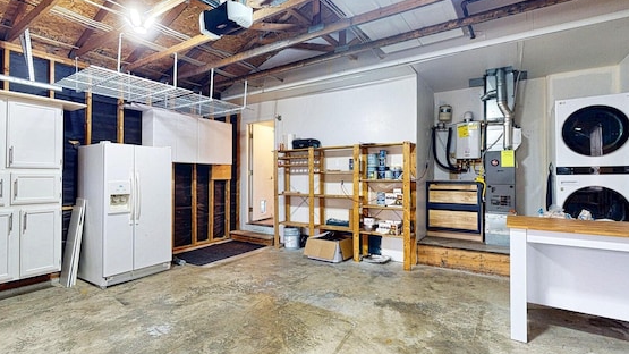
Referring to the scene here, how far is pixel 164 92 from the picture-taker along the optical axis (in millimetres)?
4027

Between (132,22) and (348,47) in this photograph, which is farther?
(348,47)

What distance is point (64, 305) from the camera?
123 inches

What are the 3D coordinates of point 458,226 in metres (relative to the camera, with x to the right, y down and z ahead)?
(2.24, 0.77, 4.75)

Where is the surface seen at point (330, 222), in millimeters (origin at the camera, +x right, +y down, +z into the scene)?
(265, 788, 5178)

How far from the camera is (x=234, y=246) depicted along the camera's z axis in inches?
221

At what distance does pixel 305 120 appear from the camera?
5595mm

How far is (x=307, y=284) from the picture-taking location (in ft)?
12.3

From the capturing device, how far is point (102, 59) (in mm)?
4357

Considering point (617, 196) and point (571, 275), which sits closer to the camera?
point (571, 275)

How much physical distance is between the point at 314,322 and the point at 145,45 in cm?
423

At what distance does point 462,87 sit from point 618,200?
2.61 meters

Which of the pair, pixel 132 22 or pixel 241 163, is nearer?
pixel 132 22

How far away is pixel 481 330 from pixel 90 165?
4787 millimetres

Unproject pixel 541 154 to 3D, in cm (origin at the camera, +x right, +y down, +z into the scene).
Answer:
(353, -35, 476)

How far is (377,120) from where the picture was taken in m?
4.90

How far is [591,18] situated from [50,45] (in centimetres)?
630

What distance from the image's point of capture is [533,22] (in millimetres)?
3328

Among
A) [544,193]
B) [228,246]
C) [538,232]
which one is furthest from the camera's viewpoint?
[228,246]

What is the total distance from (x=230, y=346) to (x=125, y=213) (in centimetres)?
243

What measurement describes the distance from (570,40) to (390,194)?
2.77m

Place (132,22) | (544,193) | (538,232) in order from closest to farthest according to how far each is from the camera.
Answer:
(538,232), (132,22), (544,193)

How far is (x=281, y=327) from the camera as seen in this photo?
269 cm
